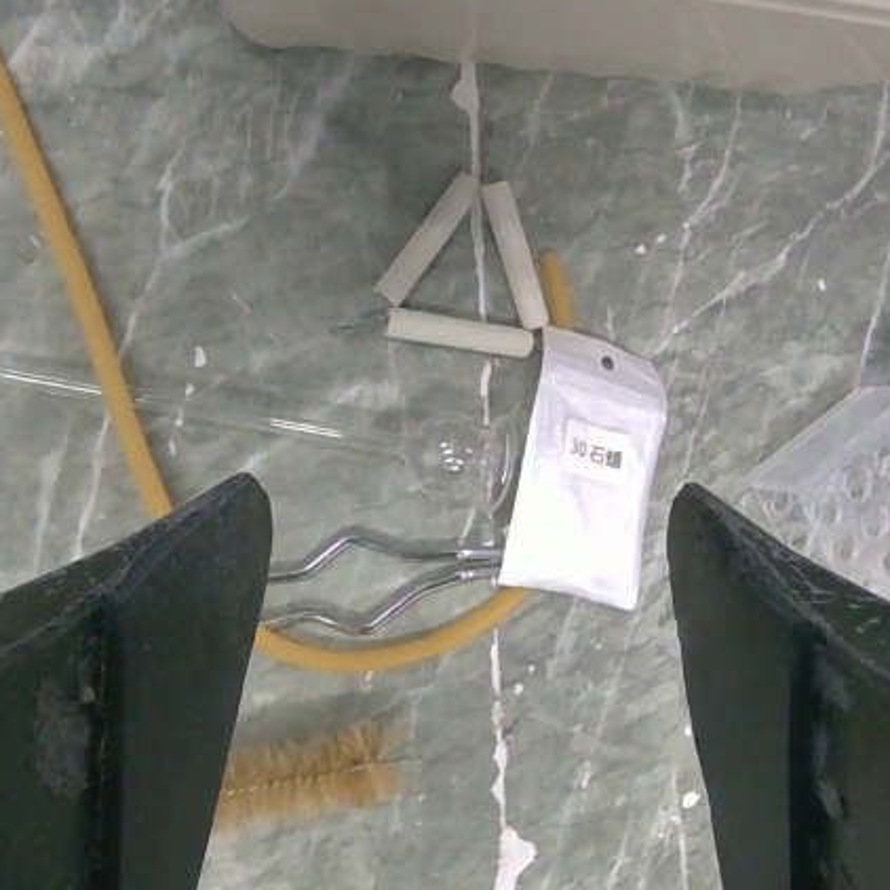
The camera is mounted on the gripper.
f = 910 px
From this camera angle, which side of the brown brush at (298, 779) should you search to find the white packet at (602, 395): right or left?
Answer:
right
If the photo were flipped upside down, which of the white packet at (602, 395) or the tan rubber tube at (403, 652) would end up nearer the bottom edge?
Answer:
the white packet
Is it accurate to tell a viewer of this photo that the brown brush at (298, 779) sits on the right side of the white packet at (602, 395)?
Answer:
no
